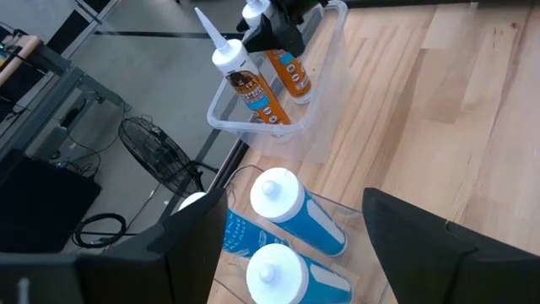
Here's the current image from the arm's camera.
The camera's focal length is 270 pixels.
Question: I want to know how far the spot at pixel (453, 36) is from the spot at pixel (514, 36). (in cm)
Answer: 8.6 cm.

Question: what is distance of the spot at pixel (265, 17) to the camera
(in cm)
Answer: 38.5 cm.

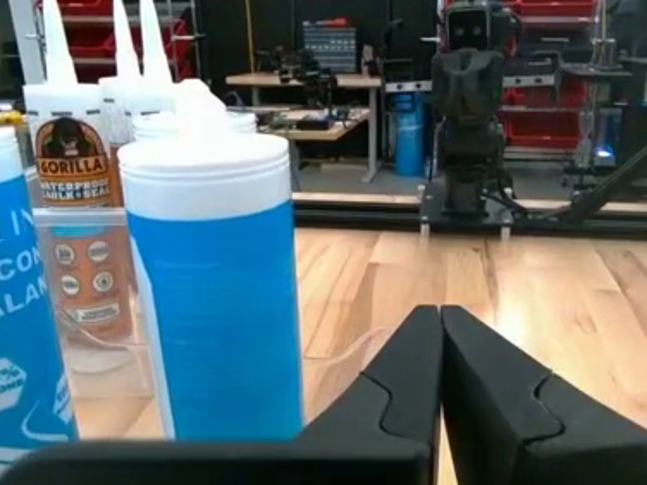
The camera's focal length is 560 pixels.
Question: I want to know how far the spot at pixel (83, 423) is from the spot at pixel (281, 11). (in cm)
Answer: 531.7 cm.

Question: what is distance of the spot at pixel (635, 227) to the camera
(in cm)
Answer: 70.3 cm.

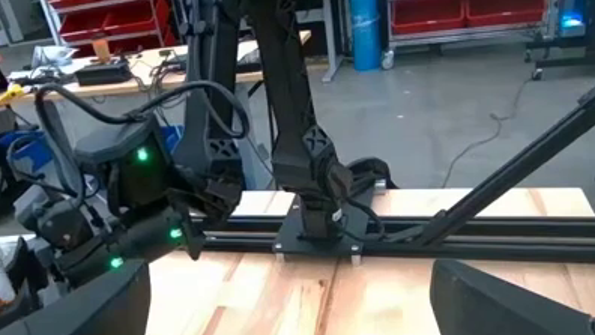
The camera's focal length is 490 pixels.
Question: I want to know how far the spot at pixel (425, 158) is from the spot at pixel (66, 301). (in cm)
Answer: 294.3 cm.

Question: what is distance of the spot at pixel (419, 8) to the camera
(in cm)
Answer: 468.2 cm.

